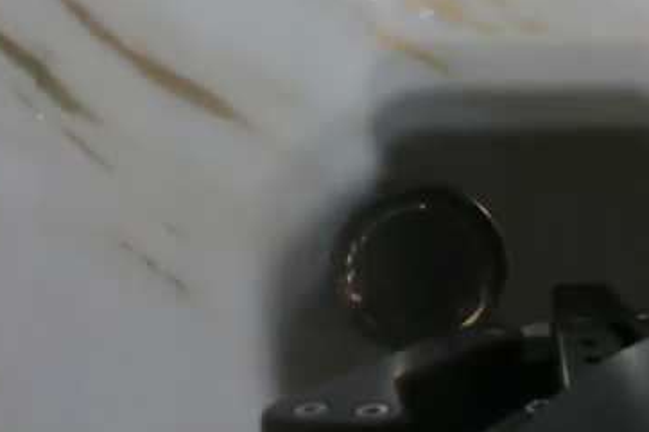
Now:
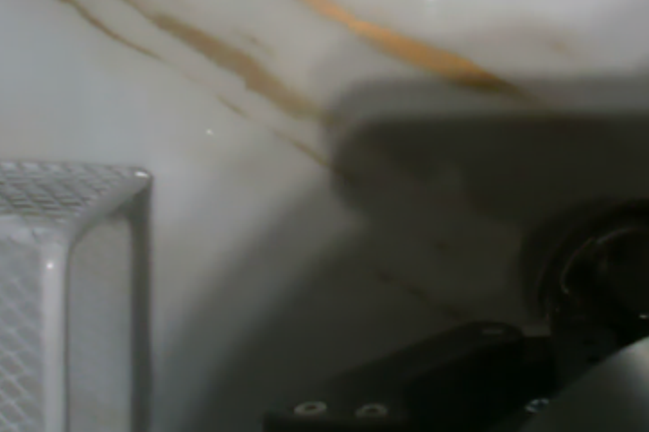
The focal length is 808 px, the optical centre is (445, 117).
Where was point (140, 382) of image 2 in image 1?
out of view
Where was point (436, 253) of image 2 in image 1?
[169, 233]
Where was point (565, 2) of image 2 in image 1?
[289, 59]
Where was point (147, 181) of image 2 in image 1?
out of view
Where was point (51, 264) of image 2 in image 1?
out of view
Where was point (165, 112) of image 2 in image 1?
out of view
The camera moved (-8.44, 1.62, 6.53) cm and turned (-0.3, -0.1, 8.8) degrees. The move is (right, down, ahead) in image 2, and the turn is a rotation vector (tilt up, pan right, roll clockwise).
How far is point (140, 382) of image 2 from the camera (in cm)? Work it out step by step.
Match in image 1: out of view, so can't triangulate
Depth by eye ~ 21.4 cm
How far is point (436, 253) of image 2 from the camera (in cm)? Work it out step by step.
Match in image 1: (169, 233)
Lens distortion: small
With the camera's turn undone = (169, 233) rotated by (0.3, 0.1, -8.8) degrees = (191, 269)
Shift in x = 191 - 436 = -245 px
Pixels from centre = 191 - 445 = -254 px
Depth = (focal length * move right - pixels from centre * move ahead) / shift = (808 * (-8.44) - (-254) * 6.53) / (-245) = (-6819.52 - (-1658.62)) / (-245) = -5160.9 / (-245) = 21.1 cm
